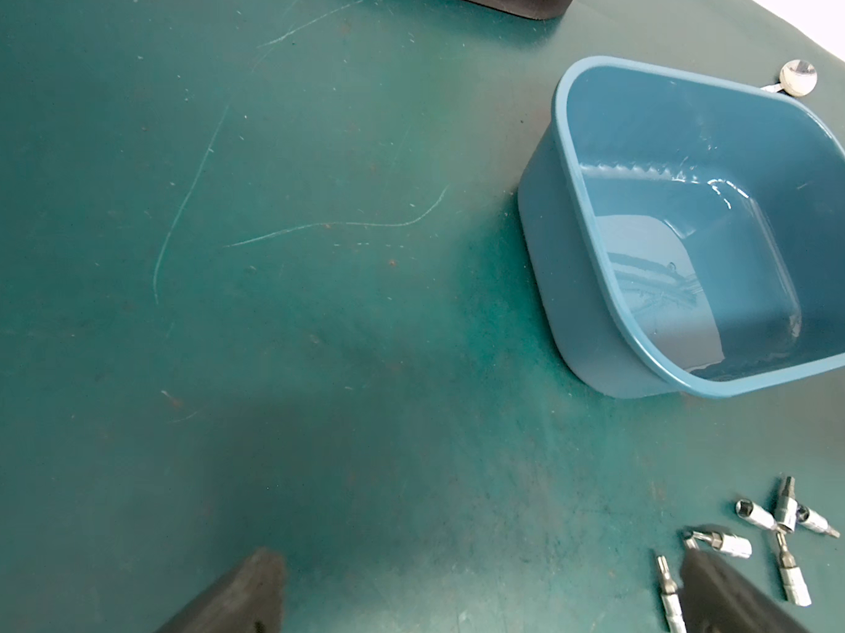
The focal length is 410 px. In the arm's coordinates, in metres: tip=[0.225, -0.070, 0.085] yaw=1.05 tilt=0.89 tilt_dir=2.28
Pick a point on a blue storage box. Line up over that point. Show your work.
Blue storage box: at (721, 277)
Spot straight below the gripper: (409, 548)
Gap right in the image ≈ 0.201 m
Gap up in the image ≈ 0.150 m
Image right, in the arm's axes = (cos(yaw), sin(yaw)) = (cos(1.05), sin(1.05)) = (0.498, 0.867)
Image up, in the arm's axes = (-sin(yaw), cos(yaw)) = (-0.867, 0.498)
Move = gap right · image right + gap up · image up = 0.201 · (0.498, 0.867) + 0.150 · (-0.867, 0.498) = (-0.030, 0.249) m
Goal = tip + move = (0.225, -0.070) + (-0.030, 0.249) = (0.195, 0.179) m
Distance to move = √((-0.030)² + 0.249²) = 0.251 m
Lined up already (within 0.02 m)? 0.251 ≥ 0.02, so no
